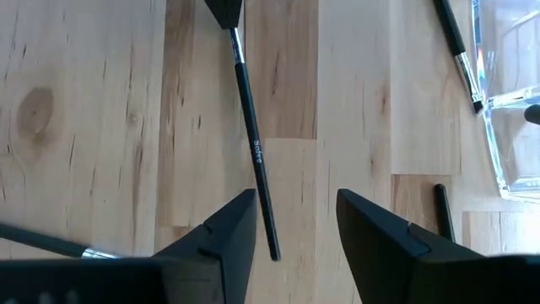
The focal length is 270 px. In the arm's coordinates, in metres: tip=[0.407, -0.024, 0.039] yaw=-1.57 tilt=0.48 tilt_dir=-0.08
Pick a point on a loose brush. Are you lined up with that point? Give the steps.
Loose brush: at (254, 143)
Where the gripper would land: (290, 195)
Gap right in the picture ≈ -0.020 m
Gap up in the picture ≈ 0.028 m
Picture right, in the arm's axes = (cos(yaw), sin(yaw)) = (cos(-1.57), sin(-1.57)) = (0.001, -1.000)
Picture up, in the arm's axes = (-sin(yaw), cos(yaw)) = (1.000, 0.001)
Move = gap right × picture right + gap up × picture up = -0.020 × (0.001, -1.000) + 0.028 × (1.000, 0.001) = (0.028, 0.020) m
New position = tip + move = (0.407, -0.024) + (0.028, 0.020) = (0.435, -0.004) m
Length of the move = √(0.028² + 0.020²) = 0.034 m
Lined up (within 0.02 m)? 0.034 ≥ 0.02, so no
